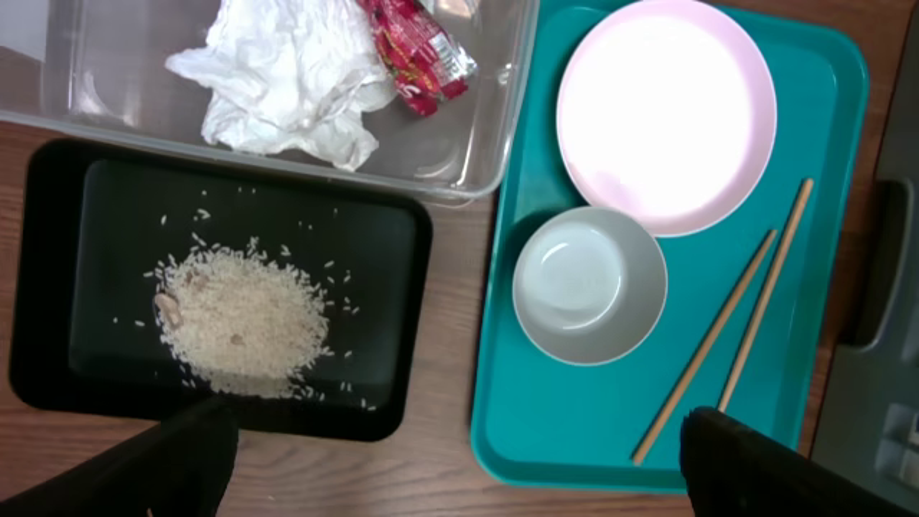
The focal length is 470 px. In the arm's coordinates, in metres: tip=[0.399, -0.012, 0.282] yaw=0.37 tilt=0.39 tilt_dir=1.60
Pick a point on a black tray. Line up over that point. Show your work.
Black tray: at (94, 365)
Where the gripper would land: (411, 271)
Offset right in the image ≈ -0.246 m
Offset up in the image ≈ -0.073 m
Image right, in the arm's axes = (cos(yaw), sin(yaw)) = (cos(0.37), sin(0.37)) = (0.932, 0.362)
Image up, in the arm's axes = (-sin(yaw), cos(yaw)) = (-0.362, 0.932)
Move = offset right × image right + offset up × image up = -0.246 × (0.932, 0.362) + (-0.073) × (-0.362, 0.932) = (-0.203, -0.157) m
Goal = tip + move = (0.399, -0.012) + (-0.203, -0.157) = (0.196, -0.169) m
Distance to move = √((-0.203)² + (-0.157)²) = 0.257 m
Lined up before moving (within 0.02 m)? 0.257 ≥ 0.02, so no
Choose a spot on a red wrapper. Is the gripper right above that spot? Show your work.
Red wrapper: at (432, 66)
Where the gripper would land: (411, 271)
Offset right in the image ≈ 0.015 m
Offset up in the image ≈ 0.154 m
Image right, in the arm's axes = (cos(yaw), sin(yaw)) = (cos(0.37), sin(0.37)) = (0.932, 0.362)
Image up, in the arm's axes = (-sin(yaw), cos(yaw)) = (-0.362, 0.932)
Move = offset right × image right + offset up × image up = 0.015 × (0.932, 0.362) + 0.154 × (-0.362, 0.932) = (-0.042, 0.149) m
Goal = tip + move = (0.399, -0.012) + (-0.042, 0.149) = (0.357, 0.137) m
Distance to move = √((-0.042)² + 0.149²) = 0.155 m
Lined up (within 0.02 m)? 0.155 ≥ 0.02, so no
